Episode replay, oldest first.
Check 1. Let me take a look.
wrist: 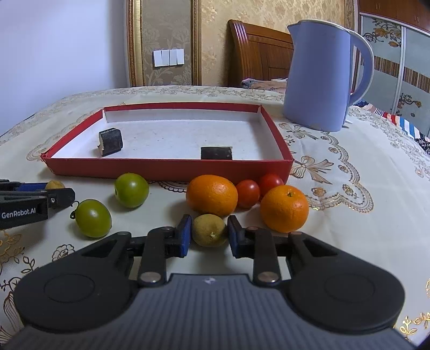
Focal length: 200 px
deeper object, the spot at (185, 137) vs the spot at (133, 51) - The spot at (133, 51)
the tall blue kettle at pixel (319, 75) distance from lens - 320 mm
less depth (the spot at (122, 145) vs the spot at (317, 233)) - The spot at (317, 233)
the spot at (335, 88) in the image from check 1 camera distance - 320 mm
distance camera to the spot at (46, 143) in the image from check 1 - 318 mm
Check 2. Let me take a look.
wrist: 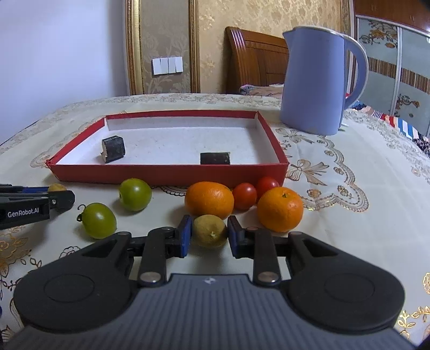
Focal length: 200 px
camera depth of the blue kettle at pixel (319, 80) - 332 mm
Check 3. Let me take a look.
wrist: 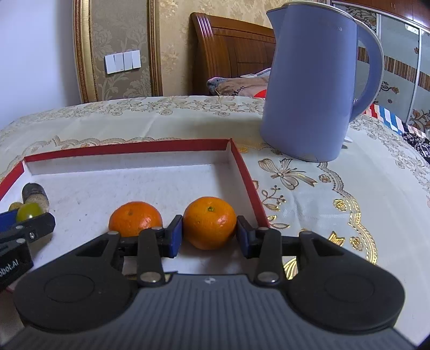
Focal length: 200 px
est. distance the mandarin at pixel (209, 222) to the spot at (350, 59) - 283 mm
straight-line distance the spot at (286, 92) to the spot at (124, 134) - 276 mm
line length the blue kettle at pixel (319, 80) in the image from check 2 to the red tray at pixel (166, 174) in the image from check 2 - 347 mm
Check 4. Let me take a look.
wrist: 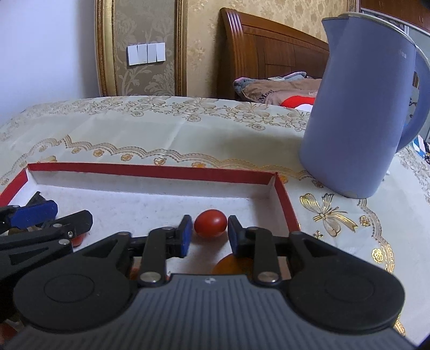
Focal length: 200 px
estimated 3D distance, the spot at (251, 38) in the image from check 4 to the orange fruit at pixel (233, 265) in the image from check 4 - 1198 mm
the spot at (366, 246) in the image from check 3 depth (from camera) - 146 mm
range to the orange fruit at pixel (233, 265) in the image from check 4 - 110 mm
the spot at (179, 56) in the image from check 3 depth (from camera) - 992 mm
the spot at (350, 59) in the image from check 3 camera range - 197 mm
